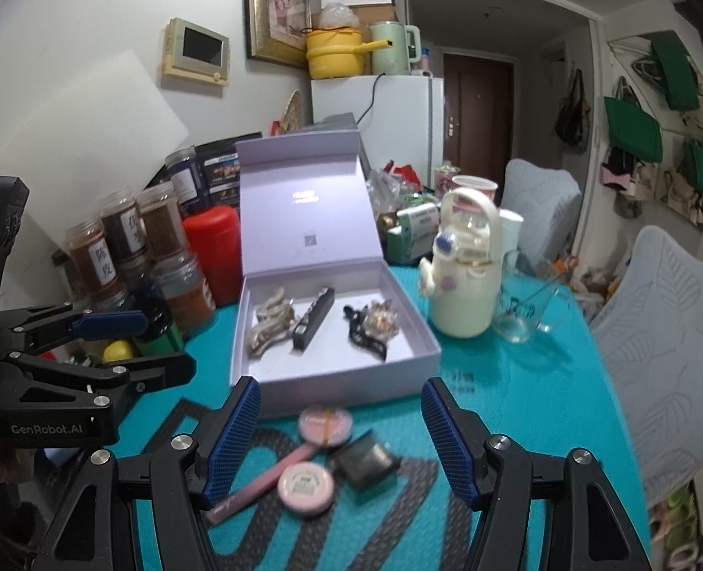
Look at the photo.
Determine whether the black tube @ <315, 318> or the cream kettle bottle @ <466, 279> is closer to the camera. Answer in JSON. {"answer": "cream kettle bottle"}
Determine whether the gold ornament @ <372, 329> or the pink round compact @ <324, 423> is closer to the camera. Answer in JSON. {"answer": "pink round compact"}
Determine whether the open lilac box @ <342, 382> or the pink pen @ <260, 487> is closer to the camera. Answer in JSON. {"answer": "pink pen"}
Determine whether the dark square case @ <367, 460> or the silver wavy hair clip @ <269, 324> is closer to the camera. Answer in JSON. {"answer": "dark square case"}
